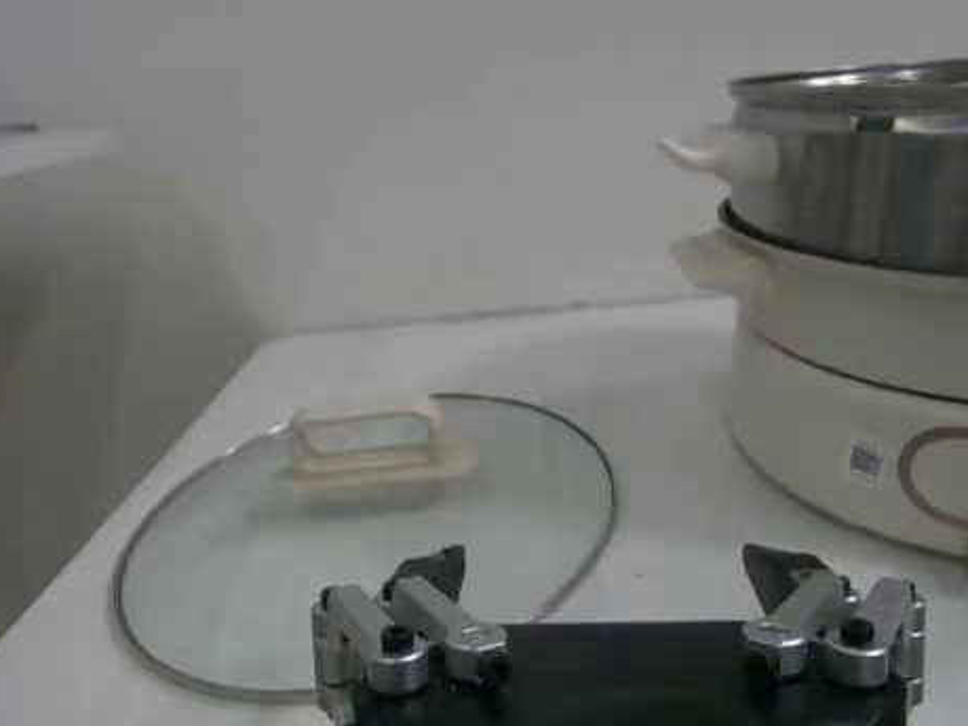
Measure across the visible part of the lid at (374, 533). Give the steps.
Actual size ~ 28.2 cm
Endpoints: (118, 621), (601, 456)
Size in the image = sqrt((601 - 118)**2 + (621 - 456)**2) = 510 px
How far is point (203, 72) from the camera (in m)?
0.60
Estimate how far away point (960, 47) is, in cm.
64.9
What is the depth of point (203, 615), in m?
0.35
